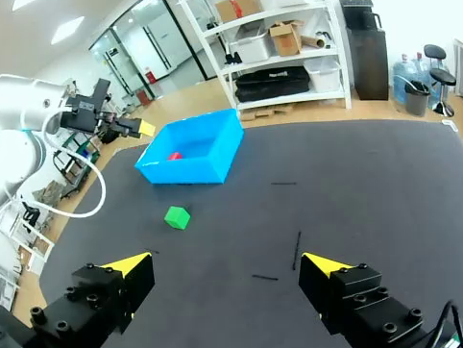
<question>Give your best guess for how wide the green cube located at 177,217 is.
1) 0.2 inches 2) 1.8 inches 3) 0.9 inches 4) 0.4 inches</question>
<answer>2) 1.8 inches</answer>
